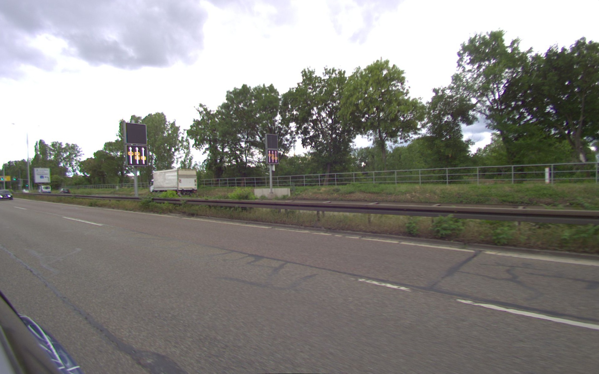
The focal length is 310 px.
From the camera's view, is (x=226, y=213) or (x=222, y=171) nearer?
(x=226, y=213)

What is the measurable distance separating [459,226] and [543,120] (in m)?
21.6

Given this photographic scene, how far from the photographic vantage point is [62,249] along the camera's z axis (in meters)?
8.31

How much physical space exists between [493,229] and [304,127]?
114ft

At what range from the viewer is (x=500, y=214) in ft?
24.4

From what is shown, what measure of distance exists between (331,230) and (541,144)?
21.0 meters

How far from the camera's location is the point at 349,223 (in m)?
9.76

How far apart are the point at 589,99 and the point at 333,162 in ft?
74.9

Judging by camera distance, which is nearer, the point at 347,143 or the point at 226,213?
the point at 226,213

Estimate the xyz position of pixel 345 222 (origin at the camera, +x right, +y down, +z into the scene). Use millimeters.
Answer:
(1700, 1187, 10532)

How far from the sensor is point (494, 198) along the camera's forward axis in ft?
63.0

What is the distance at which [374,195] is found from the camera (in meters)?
25.0

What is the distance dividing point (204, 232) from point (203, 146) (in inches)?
1718

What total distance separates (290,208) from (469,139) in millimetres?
22937

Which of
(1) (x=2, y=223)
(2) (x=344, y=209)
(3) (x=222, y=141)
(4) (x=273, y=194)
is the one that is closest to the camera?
(2) (x=344, y=209)

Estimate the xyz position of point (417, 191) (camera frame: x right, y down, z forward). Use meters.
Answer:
(9.23, 0.43, 23.34)

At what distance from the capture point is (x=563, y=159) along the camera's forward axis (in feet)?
73.8

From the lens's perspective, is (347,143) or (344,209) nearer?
(344,209)

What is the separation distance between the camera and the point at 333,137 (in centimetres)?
4032

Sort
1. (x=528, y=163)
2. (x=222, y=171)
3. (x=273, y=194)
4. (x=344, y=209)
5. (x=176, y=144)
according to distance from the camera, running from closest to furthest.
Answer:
(x=344, y=209) < (x=528, y=163) < (x=273, y=194) < (x=222, y=171) < (x=176, y=144)

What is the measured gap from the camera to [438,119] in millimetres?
26844

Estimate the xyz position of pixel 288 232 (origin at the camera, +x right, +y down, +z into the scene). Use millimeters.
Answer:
(-224, 1523, 10590)

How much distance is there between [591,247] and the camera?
626 cm
